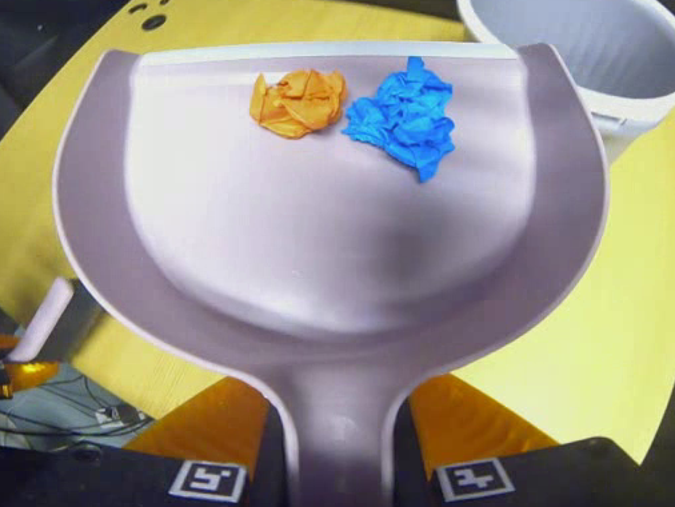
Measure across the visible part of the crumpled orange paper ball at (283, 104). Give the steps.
Physical span ≈ 3.9 cm
Edge pixels: (250, 104), (343, 104)
Span in pixels = 343 - 250 = 93 px
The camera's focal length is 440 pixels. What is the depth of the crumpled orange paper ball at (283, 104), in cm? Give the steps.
Distance = focal length · physical span / span in pixels = 440 · 3.9 / 93 = 18.5 cm
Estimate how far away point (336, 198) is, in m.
0.170
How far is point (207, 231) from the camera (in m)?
0.167
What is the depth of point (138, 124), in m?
0.182
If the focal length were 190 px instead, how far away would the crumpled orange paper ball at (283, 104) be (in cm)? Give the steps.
Distance = focal length · physical span / span in pixels = 190 · 3.9 / 93 = 8.0 cm
